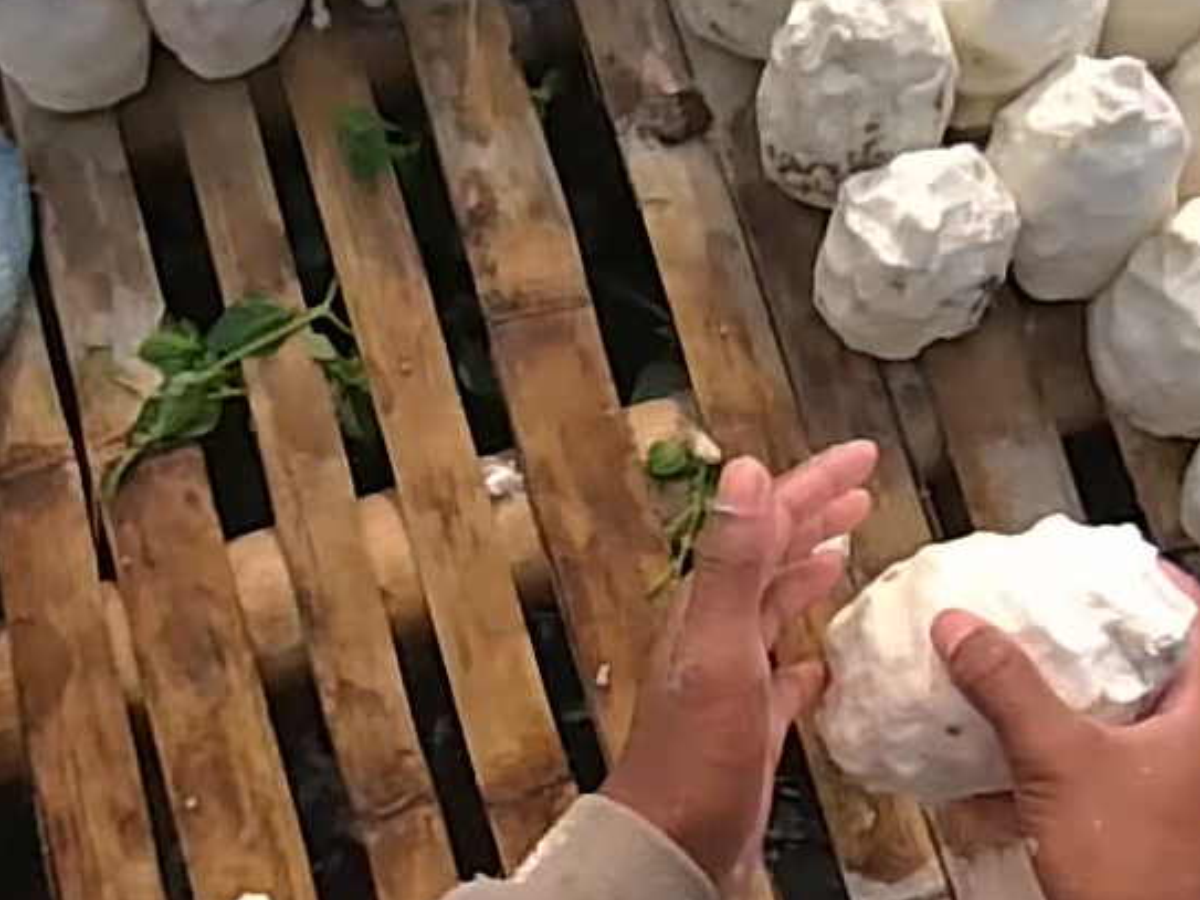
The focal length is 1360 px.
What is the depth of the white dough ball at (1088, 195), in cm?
60.6
